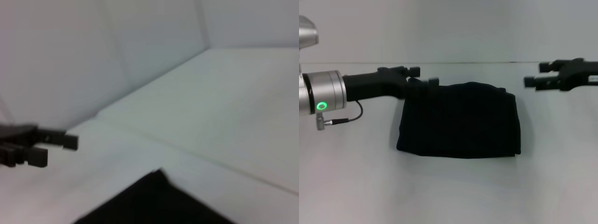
- camera depth of the surface at 247,187 (millimeters): 433
- distance from camera to the black shirt at 158,201 (millimeters): 439
- the surface at 143,157 distance from viewpoint (millimeters): 570
- camera range to the surface at 242,95 (millimeters): 700
- farther from viewpoint the surface at 66,89 vs the surface at 156,125: surface at 66,89
- lens-to-surface at 203,75 distance (millimeters): 880
- the surface at 51,100 depth value (millimeters): 829
